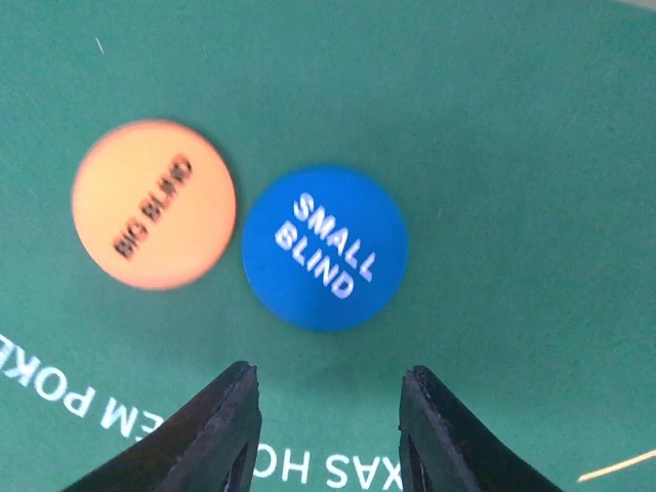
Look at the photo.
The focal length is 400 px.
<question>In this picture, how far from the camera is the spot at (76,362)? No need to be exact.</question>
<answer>13 centimeters.</answer>
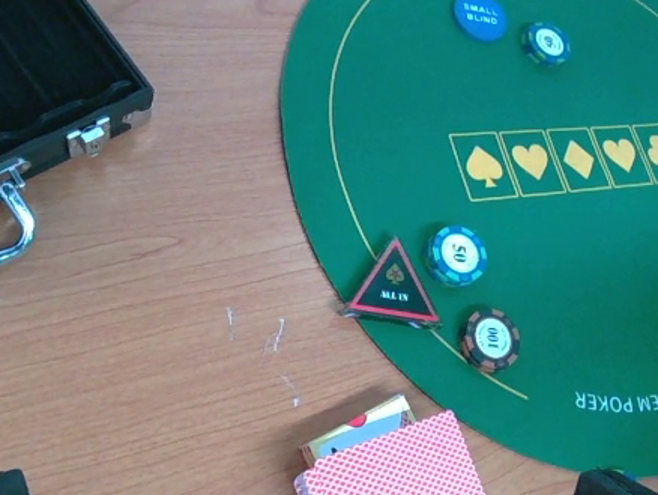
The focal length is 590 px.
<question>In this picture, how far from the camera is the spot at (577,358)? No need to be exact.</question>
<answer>41 centimeters.</answer>
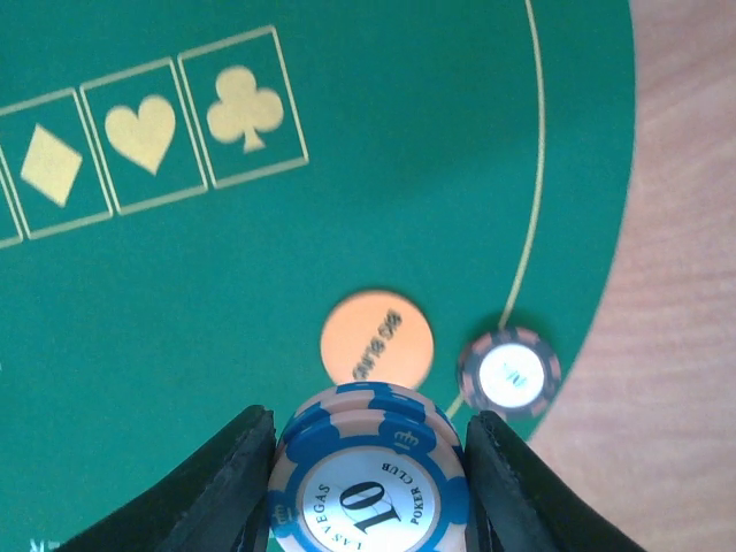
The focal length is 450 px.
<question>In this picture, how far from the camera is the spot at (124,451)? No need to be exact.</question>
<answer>22 centimeters.</answer>
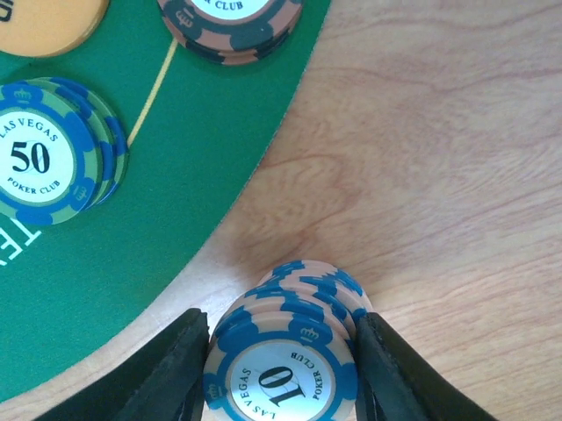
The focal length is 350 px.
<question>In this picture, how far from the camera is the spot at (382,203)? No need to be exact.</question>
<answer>11 centimeters.</answer>
